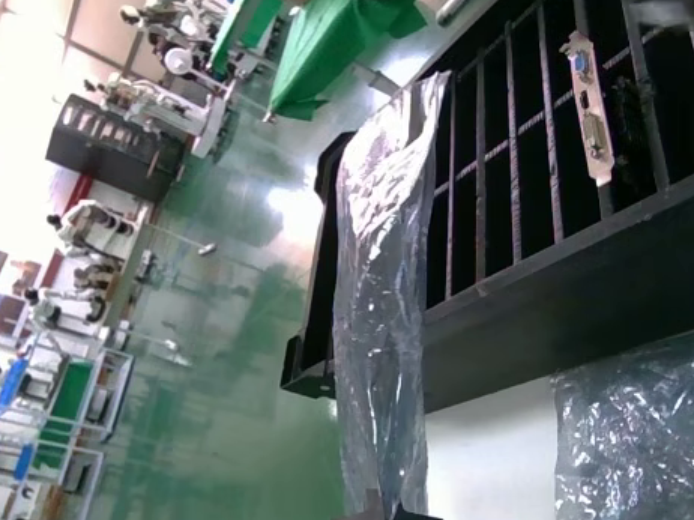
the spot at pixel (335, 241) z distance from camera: 71.4 centimeters
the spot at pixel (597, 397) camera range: 45.0 centimeters
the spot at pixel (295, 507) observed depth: 243.0 centimeters
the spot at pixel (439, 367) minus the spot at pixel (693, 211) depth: 23.2 centimeters
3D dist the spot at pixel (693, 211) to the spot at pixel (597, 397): 19.6 centimeters
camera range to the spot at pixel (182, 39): 624.0 centimeters
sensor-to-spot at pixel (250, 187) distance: 506.1 centimeters
